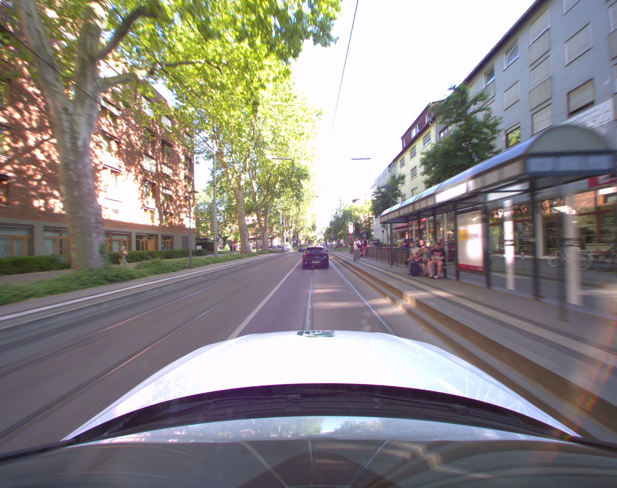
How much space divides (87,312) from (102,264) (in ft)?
14.6

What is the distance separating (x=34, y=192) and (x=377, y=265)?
23.2 m

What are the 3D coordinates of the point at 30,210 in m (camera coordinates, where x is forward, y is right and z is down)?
(15.51, -18.99, -2.11)

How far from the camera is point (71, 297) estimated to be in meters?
6.05

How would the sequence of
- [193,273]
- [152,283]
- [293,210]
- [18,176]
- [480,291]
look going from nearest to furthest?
1. [480,291]
2. [152,283]
3. [193,273]
4. [18,176]
5. [293,210]

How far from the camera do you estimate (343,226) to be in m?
64.1

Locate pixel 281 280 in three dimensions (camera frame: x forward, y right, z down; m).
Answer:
(10.03, -1.35, 1.60)

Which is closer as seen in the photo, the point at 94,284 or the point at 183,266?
the point at 94,284

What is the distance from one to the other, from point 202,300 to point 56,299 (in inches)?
139

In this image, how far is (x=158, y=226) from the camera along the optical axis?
28374mm

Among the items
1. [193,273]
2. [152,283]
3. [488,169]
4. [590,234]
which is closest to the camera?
[488,169]

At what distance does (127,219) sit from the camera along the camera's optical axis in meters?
23.6

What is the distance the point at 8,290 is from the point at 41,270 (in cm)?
1309

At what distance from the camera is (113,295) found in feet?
19.9

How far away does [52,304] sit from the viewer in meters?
5.22

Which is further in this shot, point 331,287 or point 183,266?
point 183,266

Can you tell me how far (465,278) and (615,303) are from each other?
165 inches

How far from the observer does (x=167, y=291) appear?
24.2 feet

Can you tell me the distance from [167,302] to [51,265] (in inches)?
607

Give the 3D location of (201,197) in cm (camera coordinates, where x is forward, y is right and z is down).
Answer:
(6861, -3317, -1322)

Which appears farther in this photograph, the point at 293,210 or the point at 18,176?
the point at 293,210

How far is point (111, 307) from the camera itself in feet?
18.0

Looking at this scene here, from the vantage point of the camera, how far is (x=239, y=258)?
21961mm
